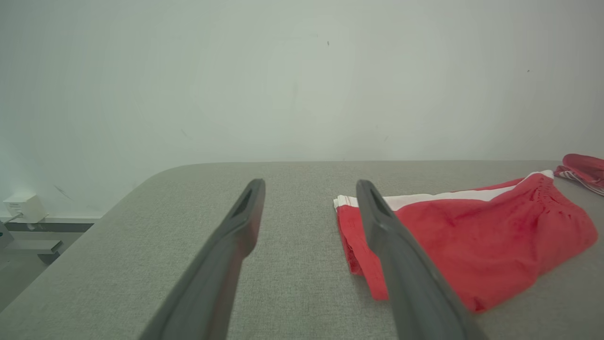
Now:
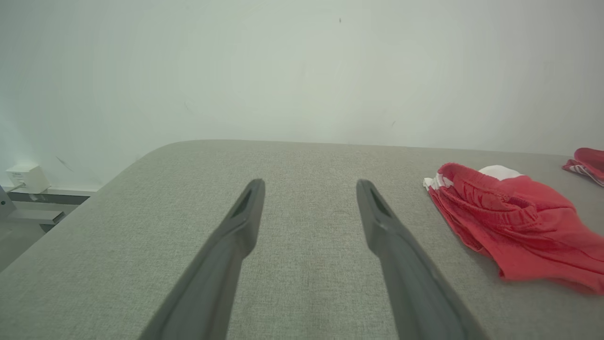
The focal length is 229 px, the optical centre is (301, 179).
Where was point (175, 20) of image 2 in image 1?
[170, 50]
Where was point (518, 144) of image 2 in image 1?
[508, 151]
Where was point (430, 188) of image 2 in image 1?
[423, 203]
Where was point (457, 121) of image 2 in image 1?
[447, 133]
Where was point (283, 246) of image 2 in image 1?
[283, 271]
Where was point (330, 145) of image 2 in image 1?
[325, 164]
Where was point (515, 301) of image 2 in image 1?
[511, 315]
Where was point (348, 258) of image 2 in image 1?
[347, 280]
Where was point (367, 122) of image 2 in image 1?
[360, 137]
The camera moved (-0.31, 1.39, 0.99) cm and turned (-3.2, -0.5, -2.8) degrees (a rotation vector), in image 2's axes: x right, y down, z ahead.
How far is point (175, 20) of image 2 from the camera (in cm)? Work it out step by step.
In image 1: (170, 50)
Lens distortion: small
Corrected for the turn = (170, 50) rotated by (3.2, 0.5, 2.8) degrees = (175, 27)
Disparity in y = 27 - 20 = 7 px, too small to triangulate
Estimated depth ≈ 54.0 cm
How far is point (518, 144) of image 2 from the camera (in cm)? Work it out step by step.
In image 1: (508, 151)
Lens distortion: too large to triangulate
Estimated depth ≈ 68.8 cm
